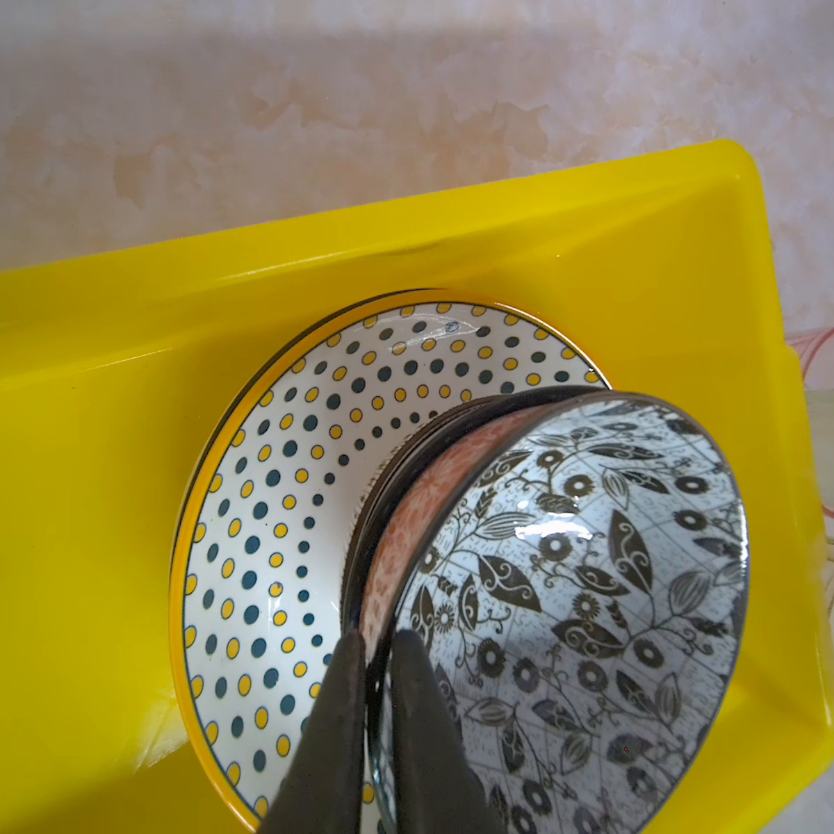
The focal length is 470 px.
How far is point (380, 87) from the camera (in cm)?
22.8
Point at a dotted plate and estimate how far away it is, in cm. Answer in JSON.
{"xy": [416, 352], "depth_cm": 19.2}
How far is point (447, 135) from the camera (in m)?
0.24
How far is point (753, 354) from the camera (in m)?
0.19
